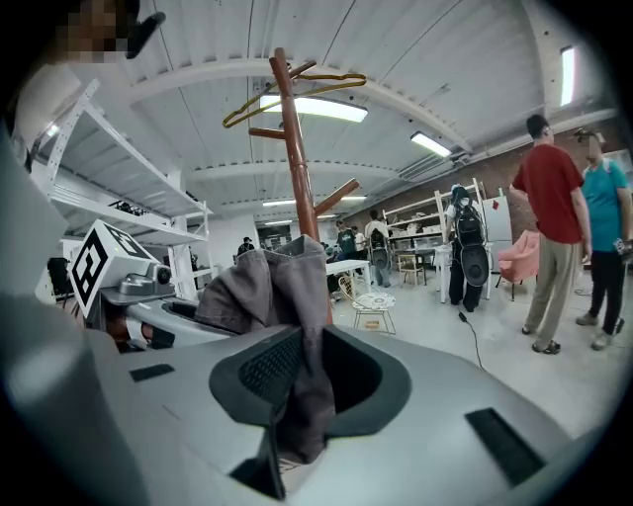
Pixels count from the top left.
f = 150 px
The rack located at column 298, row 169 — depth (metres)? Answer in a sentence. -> The depth of the rack located at column 298, row 169 is 0.24 metres.
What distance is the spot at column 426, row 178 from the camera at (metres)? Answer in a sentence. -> Judging by eye, the spot at column 426, row 178 is 3.49 metres from the camera.
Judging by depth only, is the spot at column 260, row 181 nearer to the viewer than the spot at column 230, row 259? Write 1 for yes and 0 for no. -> 1
